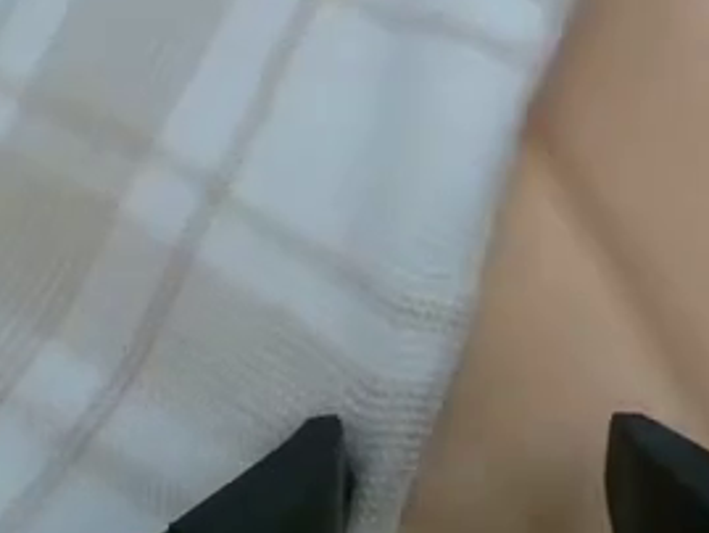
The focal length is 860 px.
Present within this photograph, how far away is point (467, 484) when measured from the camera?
0.379ft

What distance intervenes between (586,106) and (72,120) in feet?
0.26

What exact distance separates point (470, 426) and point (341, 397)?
0.063 ft

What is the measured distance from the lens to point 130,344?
11.8 cm

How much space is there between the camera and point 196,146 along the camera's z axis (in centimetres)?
12.5

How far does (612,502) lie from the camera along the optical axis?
0.10 m

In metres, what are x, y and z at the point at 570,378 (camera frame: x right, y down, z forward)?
(0.031, 0.016, 0.120)

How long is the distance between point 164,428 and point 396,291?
36 millimetres

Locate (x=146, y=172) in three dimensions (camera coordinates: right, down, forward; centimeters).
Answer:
(-2.9, -1.3, 12.5)

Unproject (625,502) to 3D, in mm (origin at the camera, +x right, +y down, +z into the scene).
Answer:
(32, 27, 96)

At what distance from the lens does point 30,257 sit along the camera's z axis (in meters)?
0.12

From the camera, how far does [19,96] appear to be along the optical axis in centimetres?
13.0

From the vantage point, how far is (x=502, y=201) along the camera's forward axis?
0.420 ft

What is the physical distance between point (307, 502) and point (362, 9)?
0.08m

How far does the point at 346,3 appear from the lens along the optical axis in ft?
0.43

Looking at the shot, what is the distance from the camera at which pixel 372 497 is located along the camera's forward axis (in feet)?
0.36

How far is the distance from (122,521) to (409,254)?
0.05 meters

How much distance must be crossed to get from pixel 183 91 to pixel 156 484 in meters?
0.06
